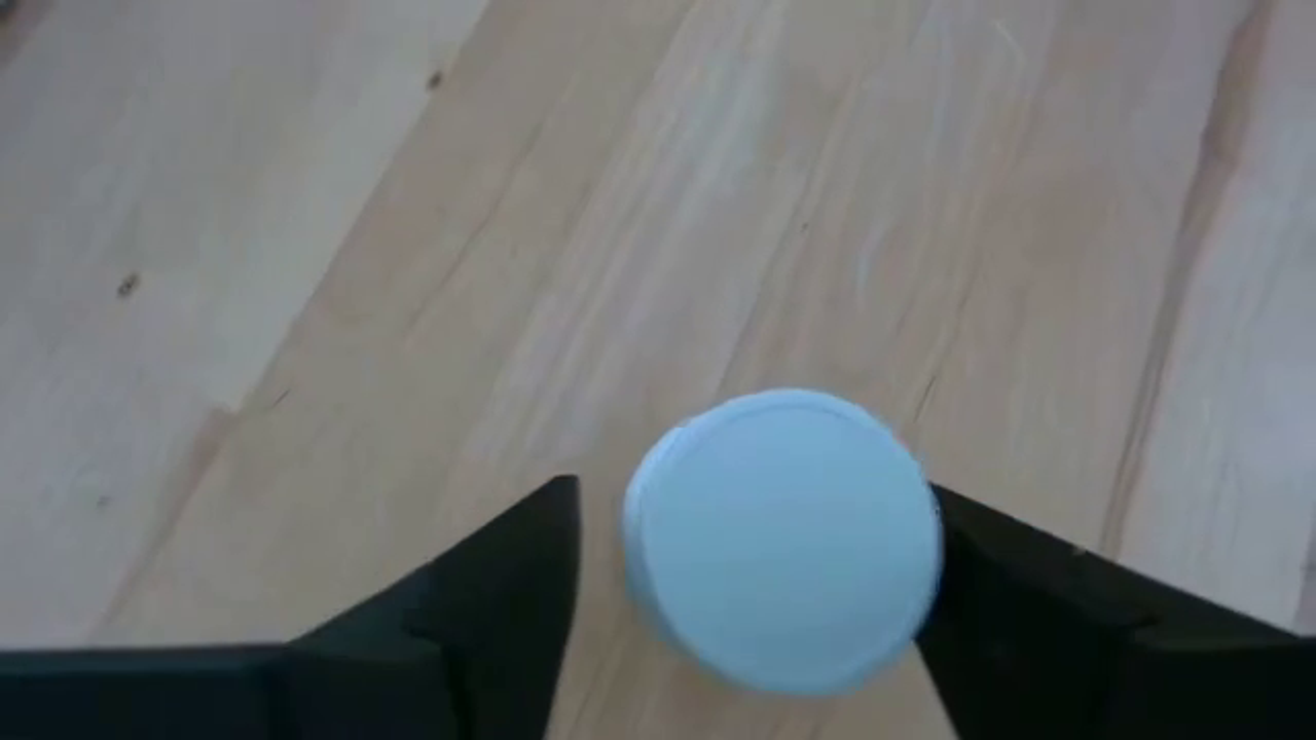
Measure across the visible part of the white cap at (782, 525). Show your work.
Physical span ≈ 3.4 cm
Opposite edges: (782, 391), (782, 691)
Span in the image = 691 − 391 = 300 px
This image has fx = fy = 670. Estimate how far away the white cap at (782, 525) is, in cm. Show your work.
Depth = focal length × physical span ÷ span in the image = 670 × 3.4 ÷ 300 = 7.6 cm
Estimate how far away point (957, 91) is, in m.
0.19
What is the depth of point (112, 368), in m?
0.15
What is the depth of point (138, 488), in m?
0.15
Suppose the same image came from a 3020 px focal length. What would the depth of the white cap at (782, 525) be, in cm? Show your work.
Depth = focal length × physical span ÷ span in the image = 3020 × 3.4 ÷ 300 = 34.2 cm
